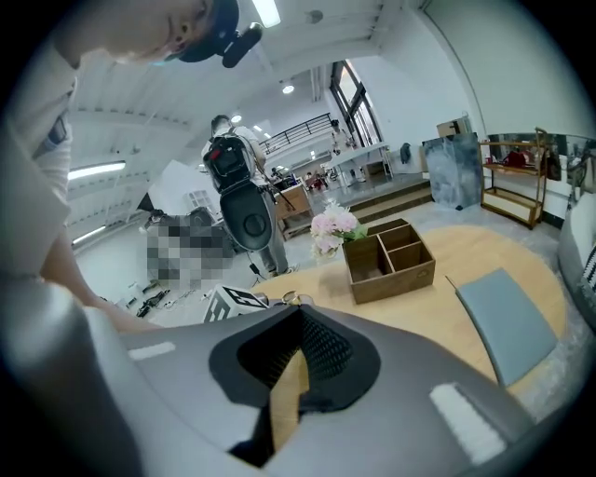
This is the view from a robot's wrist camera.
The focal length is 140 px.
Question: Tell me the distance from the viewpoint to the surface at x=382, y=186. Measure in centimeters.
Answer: 206.5 cm

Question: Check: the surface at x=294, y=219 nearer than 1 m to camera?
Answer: No

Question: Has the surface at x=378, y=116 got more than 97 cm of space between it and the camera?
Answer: Yes

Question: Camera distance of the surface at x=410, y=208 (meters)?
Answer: 1.524 m

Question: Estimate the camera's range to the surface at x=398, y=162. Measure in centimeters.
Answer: 225.3 cm

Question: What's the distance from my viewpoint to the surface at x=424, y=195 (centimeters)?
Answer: 146.6 cm

